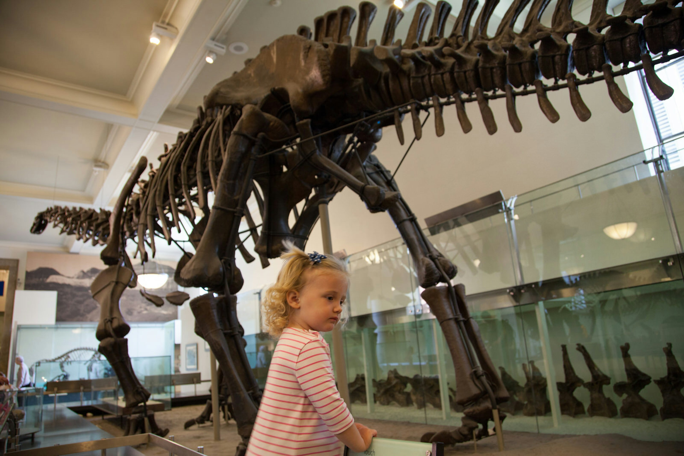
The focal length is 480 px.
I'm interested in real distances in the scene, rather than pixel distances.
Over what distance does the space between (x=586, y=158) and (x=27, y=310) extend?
1527 cm

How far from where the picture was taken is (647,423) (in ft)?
9.54

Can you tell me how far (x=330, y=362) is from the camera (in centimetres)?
131

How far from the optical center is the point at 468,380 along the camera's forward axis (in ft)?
8.36

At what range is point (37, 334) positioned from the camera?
14109 millimetres

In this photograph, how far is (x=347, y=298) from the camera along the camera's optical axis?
19.4 feet

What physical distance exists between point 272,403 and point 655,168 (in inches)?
117

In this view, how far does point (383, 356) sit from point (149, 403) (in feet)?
9.38

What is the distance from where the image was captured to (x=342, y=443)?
1390mm

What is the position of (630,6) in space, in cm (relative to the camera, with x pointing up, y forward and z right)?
(87, 188, 113)

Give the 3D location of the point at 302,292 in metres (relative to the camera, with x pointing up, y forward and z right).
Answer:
(-0.19, 1.43, -0.12)

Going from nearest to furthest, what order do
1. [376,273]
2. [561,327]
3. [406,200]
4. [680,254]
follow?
[680,254] < [561,327] < [376,273] < [406,200]

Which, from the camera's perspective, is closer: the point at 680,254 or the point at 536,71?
the point at 536,71

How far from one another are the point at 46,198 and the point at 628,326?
467 inches

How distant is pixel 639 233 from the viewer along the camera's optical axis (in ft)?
10.6

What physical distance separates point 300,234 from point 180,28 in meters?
3.56

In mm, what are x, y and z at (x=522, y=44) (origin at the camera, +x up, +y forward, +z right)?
(820, 2148, 808)

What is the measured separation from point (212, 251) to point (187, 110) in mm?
5754

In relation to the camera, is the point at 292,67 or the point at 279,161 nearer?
the point at 292,67

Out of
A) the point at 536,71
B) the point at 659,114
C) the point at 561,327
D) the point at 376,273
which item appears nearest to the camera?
the point at 536,71

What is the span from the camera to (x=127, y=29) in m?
6.16

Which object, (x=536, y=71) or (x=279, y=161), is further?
(x=279, y=161)

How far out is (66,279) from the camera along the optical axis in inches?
600
